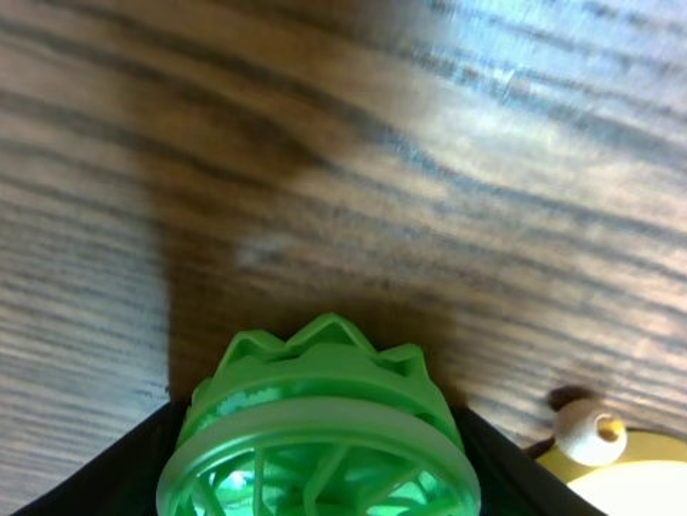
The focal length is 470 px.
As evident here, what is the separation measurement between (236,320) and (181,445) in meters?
0.022

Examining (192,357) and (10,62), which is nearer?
(10,62)

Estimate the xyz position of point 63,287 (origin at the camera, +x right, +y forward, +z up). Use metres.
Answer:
(-0.049, 0.079, -0.005)

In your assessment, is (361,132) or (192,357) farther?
(192,357)

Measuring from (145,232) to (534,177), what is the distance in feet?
0.200

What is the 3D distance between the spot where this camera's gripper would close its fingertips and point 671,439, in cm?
7.3

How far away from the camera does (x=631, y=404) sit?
94mm

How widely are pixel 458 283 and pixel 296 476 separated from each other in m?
0.040

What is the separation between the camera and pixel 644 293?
0.265 feet

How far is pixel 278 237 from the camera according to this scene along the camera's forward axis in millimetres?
75

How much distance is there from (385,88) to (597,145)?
3.2 centimetres

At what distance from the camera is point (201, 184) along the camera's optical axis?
70 mm

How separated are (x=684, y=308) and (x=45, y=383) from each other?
121 millimetres

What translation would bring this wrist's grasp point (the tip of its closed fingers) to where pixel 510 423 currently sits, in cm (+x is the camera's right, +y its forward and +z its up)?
(4.0, 0.2, 0.0)

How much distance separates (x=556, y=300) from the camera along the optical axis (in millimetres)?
81

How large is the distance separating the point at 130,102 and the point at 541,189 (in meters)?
0.061

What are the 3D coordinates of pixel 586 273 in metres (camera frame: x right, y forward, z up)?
(0.040, 0.079, -0.002)

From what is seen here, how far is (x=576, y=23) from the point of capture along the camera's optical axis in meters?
0.060

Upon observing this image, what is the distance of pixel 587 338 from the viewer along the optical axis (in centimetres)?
8.6

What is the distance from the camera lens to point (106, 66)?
0.201 ft

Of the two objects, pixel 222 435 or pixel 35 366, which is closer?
pixel 222 435

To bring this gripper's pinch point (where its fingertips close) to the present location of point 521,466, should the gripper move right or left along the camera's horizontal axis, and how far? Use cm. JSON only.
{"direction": "right", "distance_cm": 3.2}

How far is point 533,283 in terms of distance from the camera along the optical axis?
0.261ft

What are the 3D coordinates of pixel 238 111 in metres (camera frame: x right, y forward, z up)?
(-0.015, 0.065, 0.021)
